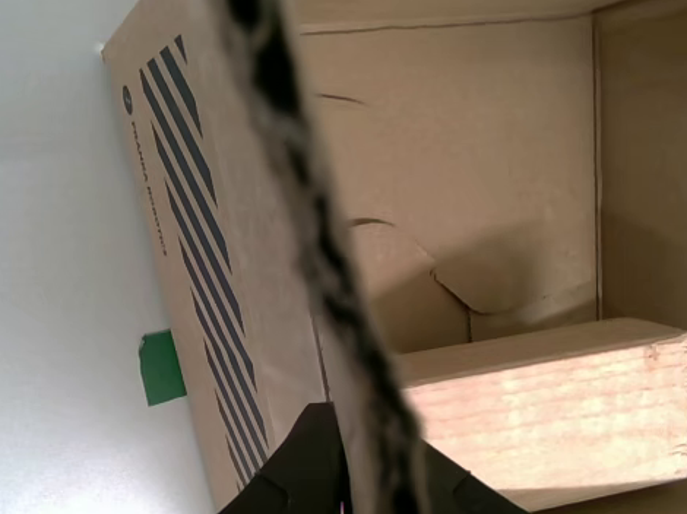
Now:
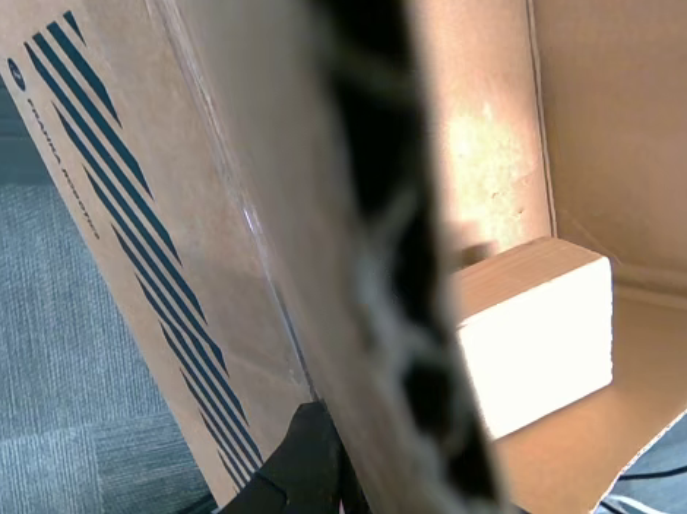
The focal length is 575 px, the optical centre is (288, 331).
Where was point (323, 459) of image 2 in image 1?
on the gripper
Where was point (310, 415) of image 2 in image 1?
on the gripper
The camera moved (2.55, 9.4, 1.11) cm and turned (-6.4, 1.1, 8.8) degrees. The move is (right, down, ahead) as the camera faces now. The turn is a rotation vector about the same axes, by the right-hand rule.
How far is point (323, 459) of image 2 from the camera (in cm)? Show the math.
Same point in image 1: it moves with the camera, so can't triangulate
Depth by eye: about 7.8 cm
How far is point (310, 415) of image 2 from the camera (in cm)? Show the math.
Same point in image 1: it moves with the camera, so can't triangulate
Depth by eye: about 9.5 cm
